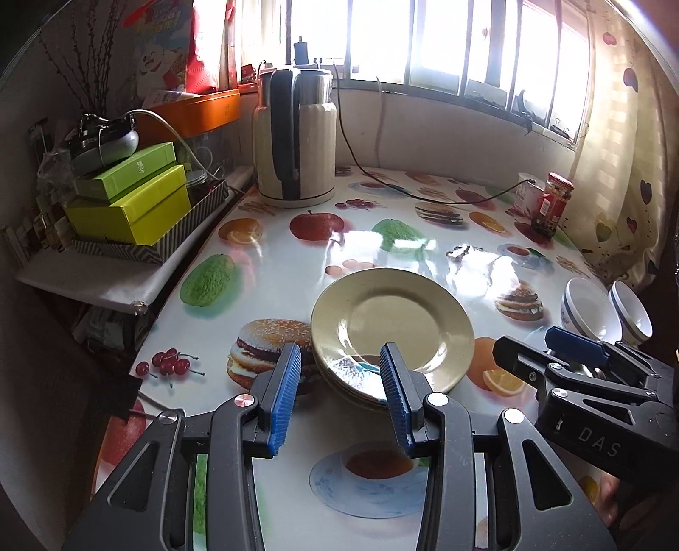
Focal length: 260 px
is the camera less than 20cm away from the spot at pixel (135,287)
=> No
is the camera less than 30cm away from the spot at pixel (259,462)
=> Yes
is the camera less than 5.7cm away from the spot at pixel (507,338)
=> No
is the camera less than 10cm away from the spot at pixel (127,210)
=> No
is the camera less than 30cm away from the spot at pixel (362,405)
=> Yes
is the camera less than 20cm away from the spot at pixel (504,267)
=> No
